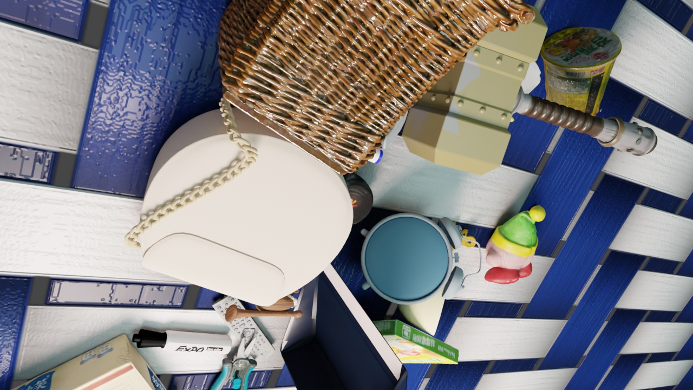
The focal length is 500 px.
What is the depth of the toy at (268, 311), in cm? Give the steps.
Opposite edges: (224, 316), (302, 311)
Physical size ~ 10.2 cm
Size in the image = sqrt((302 - 224)**2 + (316 - 311)**2) = 78 px
Depth = focal length * physical size / size in the image = 500 * 10.2 / 78 = 65.4 cm
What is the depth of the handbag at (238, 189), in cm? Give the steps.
Opposite edges: (156, 156), (328, 266)
Physical size ~ 21.6 cm
Size in the image = sqrt((328 - 156)**2 + (266 - 156)**2) = 204 px
Depth = focal length * physical size / size in the image = 500 * 21.6 / 204 = 52.9 cm
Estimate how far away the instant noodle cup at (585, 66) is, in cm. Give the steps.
Opposite edges: (589, 27), (561, 105)
Physical size ~ 11.6 cm
Size in the image = sqrt((589 - 561)**2 + (105 - 27)**2) = 83 px
Depth = focal length * physical size / size in the image = 500 * 11.6 / 83 = 69.9 cm
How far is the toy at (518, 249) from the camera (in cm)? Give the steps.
Opposite edges: (521, 211), (503, 284)
Physical size ~ 12.3 cm
Size in the image = sqrt((521 - 503)**2 + (284 - 211)**2) = 75 px
Depth = focal length * physical size / size in the image = 500 * 12.3 / 75 = 82.0 cm
